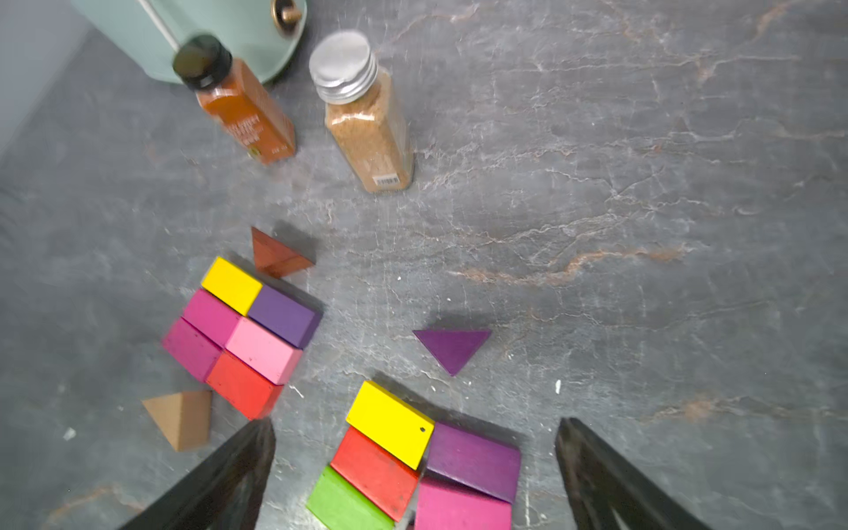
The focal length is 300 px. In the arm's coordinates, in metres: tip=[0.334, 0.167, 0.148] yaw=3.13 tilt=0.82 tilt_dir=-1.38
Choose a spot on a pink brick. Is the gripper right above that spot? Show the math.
Pink brick: pixel (254, 345)
Spot straight below the gripper: (455, 400)
Gap right in the picture ≈ -0.167 m
Gap up in the picture ≈ 0.037 m
Picture right, in the arm's axes = (cos(yaw), sin(yaw)) = (cos(3.13), sin(3.13)) = (-1.000, 0.012)
Picture up, in the arm's axes = (-sin(yaw), cos(yaw)) = (-0.012, -1.000)
Move = gap right · picture right + gap up · picture up = -0.167 · (-1.000, 0.012) + 0.037 · (-0.012, -1.000) = (0.167, -0.039) m
Target = tip + move = (0.334, 0.167) + (0.167, -0.039) = (0.501, 0.128) m
Distance to move = √(0.167² + (-0.039)²) = 0.171 m
Lined up (within 0.02 m)? 0.171 ≥ 0.02, so no
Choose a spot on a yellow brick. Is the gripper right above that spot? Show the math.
Yellow brick: pixel (381, 416)
Spot straight below the gripper: (455, 400)
Gap right in the picture ≈ -0.054 m
Gap up in the picture ≈ -0.011 m
Picture right, in the arm's axes = (cos(yaw), sin(yaw)) = (cos(3.13), sin(3.13)) = (-1.000, 0.012)
Picture up, in the arm's axes = (-sin(yaw), cos(yaw)) = (-0.012, -1.000)
Move = gap right · picture right + gap up · picture up = -0.054 · (-1.000, 0.012) + (-0.011) · (-0.012, -1.000) = (0.054, 0.010) m
Target = tip + move = (0.334, 0.167) + (0.054, 0.010) = (0.388, 0.177) m
Distance to move = √(0.054² + 0.010²) = 0.055 m
Lined up (within 0.02 m)? 0.055 ≥ 0.02, so no
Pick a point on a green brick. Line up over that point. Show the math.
Green brick: pixel (340, 506)
Spot straight below the gripper: (455, 400)
Gap right in the picture ≈ -0.081 m
Gap up in the picture ≈ -0.065 m
Picture right, in the arm's axes = (cos(yaw), sin(yaw)) = (cos(3.13), sin(3.13)) = (-1.000, 0.012)
Picture up, in the arm's axes = (-sin(yaw), cos(yaw)) = (-0.012, -1.000)
Move = gap right · picture right + gap up · picture up = -0.081 · (-1.000, 0.012) + (-0.065) · (-0.012, -1.000) = (0.082, 0.064) m
Target = tip + move = (0.334, 0.167) + (0.082, 0.064) = (0.416, 0.231) m
Distance to move = √(0.082² + 0.064²) = 0.104 m
Lined up already (within 0.02 m)? 0.104 ≥ 0.02, so no
